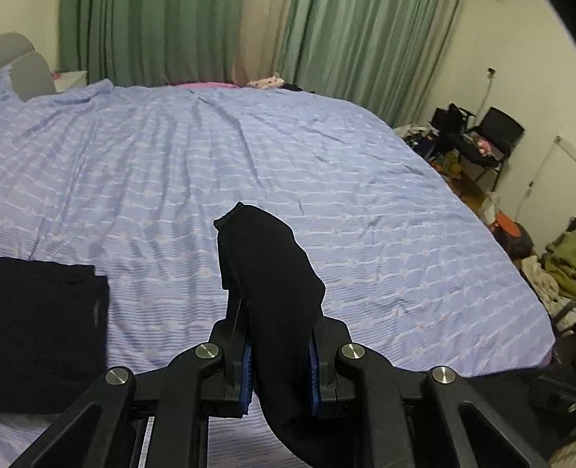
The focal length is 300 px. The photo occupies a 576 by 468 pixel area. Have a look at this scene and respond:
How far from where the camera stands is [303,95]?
1532mm

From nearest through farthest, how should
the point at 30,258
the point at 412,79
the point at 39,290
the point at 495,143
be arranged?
the point at 39,290
the point at 30,258
the point at 495,143
the point at 412,79

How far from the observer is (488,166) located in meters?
2.000

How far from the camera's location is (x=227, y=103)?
3.939 ft

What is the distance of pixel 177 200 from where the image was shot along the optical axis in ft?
2.235

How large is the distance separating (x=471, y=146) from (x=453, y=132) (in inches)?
9.52

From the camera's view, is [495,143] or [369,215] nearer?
[369,215]

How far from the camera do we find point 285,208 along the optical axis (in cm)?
75.5

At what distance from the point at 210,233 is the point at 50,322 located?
0.385 m

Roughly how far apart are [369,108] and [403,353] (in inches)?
98.50

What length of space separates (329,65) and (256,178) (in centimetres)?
182.0

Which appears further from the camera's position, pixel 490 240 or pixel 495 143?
pixel 495 143

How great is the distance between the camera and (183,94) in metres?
1.231

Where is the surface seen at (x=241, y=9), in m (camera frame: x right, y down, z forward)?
(-0.318, -1.586, 1.671)

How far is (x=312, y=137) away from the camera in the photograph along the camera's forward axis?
1.125 metres

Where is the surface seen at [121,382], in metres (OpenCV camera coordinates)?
(-0.044, 0.040, 0.063)

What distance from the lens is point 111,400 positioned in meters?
0.056

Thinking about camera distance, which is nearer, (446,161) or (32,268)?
(32,268)

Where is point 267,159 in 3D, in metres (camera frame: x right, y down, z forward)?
(-0.063, -0.225, 0.893)

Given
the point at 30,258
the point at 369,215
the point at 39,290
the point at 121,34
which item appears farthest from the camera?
the point at 121,34

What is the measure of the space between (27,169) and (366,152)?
1167mm

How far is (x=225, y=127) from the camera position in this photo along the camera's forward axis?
101.8 cm

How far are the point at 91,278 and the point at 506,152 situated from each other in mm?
2750
